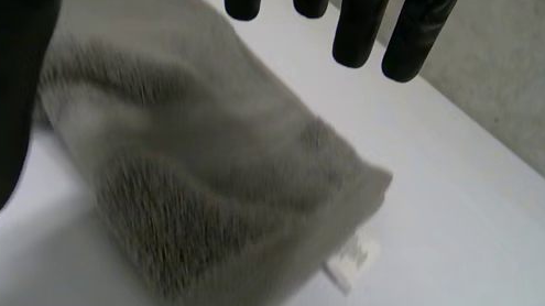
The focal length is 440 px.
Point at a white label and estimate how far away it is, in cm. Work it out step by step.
Pixel: (358, 253)
Opposite edges: (341, 249), (362, 270)
Span in the image = √((362 − 341)² + (270 − 249)²) = 30 px
Actual span ≈ 2.1 cm
Depth = focal length × actual span / span in the image = 440 × 2.1 / 30 = 30.8 cm
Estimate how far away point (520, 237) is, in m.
0.433
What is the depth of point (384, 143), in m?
0.422
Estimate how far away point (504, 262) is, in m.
0.395
